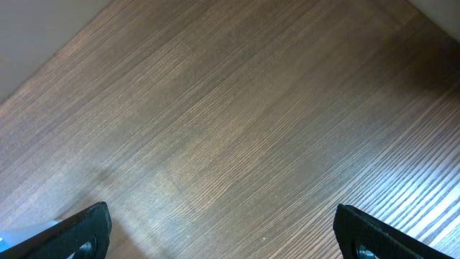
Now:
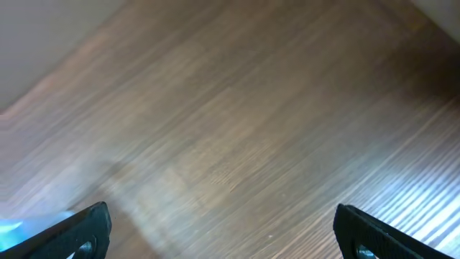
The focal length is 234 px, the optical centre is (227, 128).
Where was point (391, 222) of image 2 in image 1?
[385, 220]
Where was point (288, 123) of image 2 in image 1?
[279, 122]
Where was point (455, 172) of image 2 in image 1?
[448, 166]
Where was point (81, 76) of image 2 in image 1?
[64, 80]
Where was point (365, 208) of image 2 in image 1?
[359, 207]
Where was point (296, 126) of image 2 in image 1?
[287, 125]
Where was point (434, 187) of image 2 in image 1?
[428, 183]
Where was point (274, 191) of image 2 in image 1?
[267, 192]
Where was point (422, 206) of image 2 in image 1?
[417, 202]
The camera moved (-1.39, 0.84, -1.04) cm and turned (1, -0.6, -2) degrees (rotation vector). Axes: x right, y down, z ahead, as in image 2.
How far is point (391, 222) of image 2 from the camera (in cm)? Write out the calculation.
Match in image 1: (385, 220)
Lens distortion: small
With the camera's turn undone = (385, 220) rotated by (-1, 0.6, 2) degrees = (386, 231)
Parallax in y = 231 - 222 = 9 px, too small to triangulate
Depth by eye ~ 35.6 cm
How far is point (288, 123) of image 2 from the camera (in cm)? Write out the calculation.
Match in image 1: (279, 122)
Lens distortion: small
With the camera's turn undone = (279, 122) rotated by (-1, 0.6, 2) degrees = (282, 128)
Parallax in x = 282 - 288 = -6 px, too small to triangulate
Depth by eye ~ 38.8 cm
